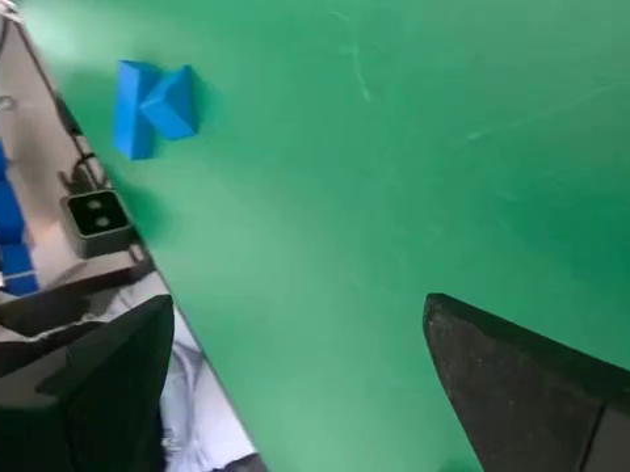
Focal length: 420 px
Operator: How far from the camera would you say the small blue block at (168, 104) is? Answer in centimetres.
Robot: 24.7 cm
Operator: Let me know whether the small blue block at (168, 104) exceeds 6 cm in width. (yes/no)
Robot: no
